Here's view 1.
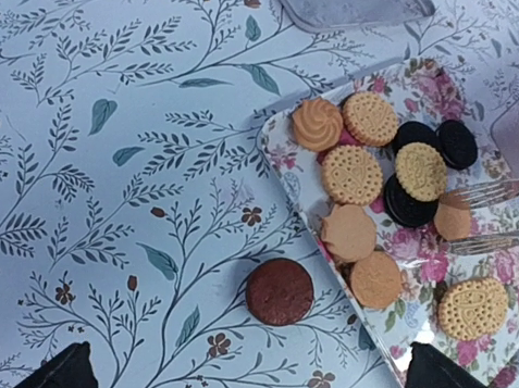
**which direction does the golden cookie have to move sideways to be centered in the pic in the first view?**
Left.

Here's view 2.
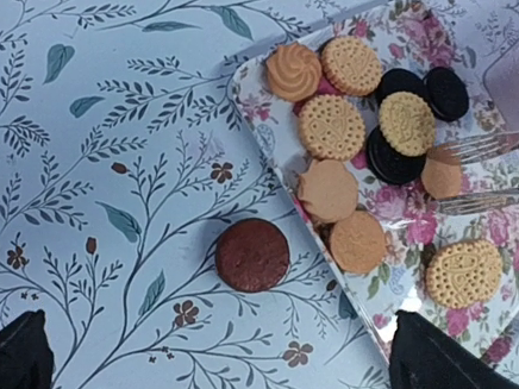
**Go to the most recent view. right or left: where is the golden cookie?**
Right.

